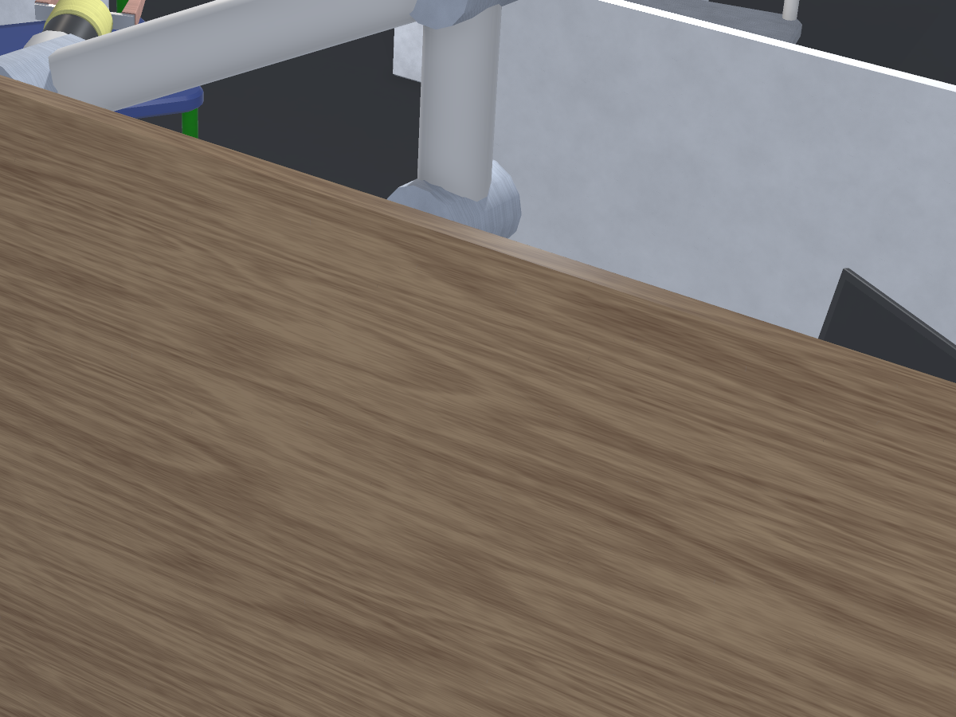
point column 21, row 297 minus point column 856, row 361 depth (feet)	1.2
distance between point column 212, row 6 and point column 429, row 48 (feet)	0.7
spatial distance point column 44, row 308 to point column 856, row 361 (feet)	2.2
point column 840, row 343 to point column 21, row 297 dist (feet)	2.8
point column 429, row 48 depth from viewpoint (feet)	6.5
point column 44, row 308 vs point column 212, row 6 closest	point column 44, row 308
